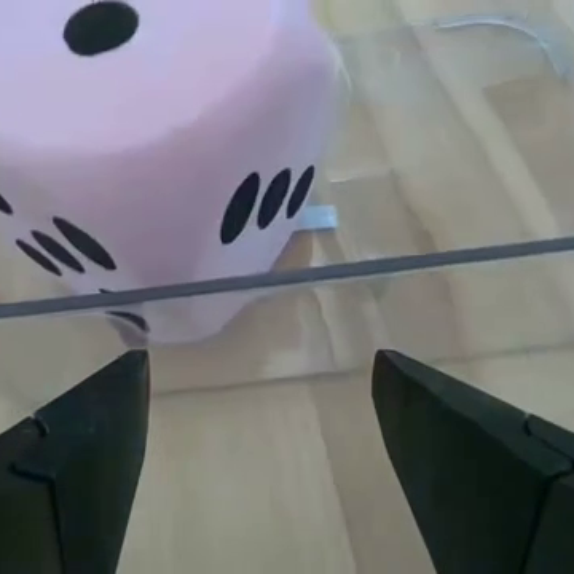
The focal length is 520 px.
Query: In the hand cam, gripper up or down to aim squarely at the pink die at [136, 152]?
Result: up
Query: side-to-side offset of the pink die at [136, 152] from fingertips
Use cm. No need to be exact.
Result: left by 3
